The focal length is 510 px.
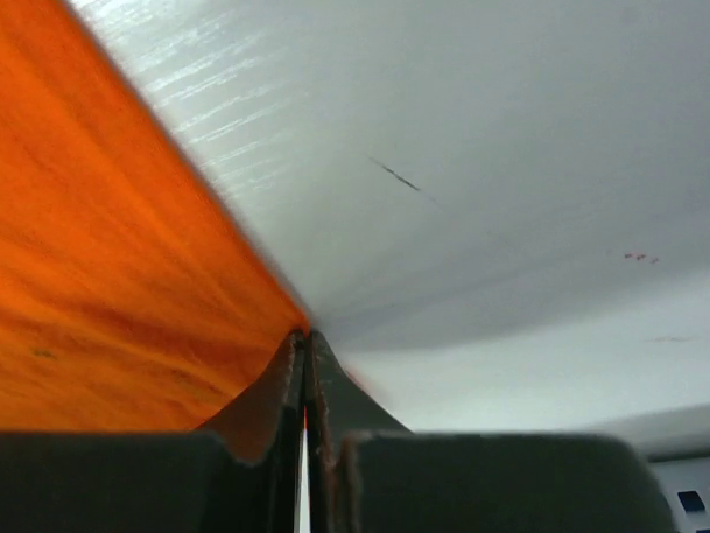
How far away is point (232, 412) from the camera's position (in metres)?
0.080

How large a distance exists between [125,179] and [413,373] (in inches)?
4.21

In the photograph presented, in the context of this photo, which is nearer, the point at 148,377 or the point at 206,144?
the point at 206,144

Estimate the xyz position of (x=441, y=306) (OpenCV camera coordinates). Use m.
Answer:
(0.023, 0.011, 0.140)

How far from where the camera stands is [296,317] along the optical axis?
5.32 inches

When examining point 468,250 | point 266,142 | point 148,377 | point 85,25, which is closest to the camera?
point 85,25

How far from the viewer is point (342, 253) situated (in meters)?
0.123

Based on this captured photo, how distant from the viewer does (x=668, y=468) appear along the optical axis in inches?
7.70

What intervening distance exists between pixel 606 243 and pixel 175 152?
0.333 ft

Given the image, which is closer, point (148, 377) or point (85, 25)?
point (85, 25)

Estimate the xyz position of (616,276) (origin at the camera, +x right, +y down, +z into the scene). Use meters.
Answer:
(0.067, 0.003, 0.134)

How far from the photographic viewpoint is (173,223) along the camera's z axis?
10.9 cm

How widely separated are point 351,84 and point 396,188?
0.085 ft

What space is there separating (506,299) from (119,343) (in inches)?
4.26

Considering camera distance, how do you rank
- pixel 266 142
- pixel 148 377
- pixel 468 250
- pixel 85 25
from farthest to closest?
pixel 148 377 > pixel 468 250 > pixel 266 142 > pixel 85 25

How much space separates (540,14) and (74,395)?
16.2 cm

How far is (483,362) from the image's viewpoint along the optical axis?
0.532ft

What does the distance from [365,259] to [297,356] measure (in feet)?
0.096

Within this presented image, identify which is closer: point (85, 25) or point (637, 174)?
point (85, 25)

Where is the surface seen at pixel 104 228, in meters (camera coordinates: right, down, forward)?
(-0.056, -0.009, 0.108)

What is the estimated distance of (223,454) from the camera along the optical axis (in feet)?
0.110

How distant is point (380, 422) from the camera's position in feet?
0.261

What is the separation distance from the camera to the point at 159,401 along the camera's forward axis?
156 mm
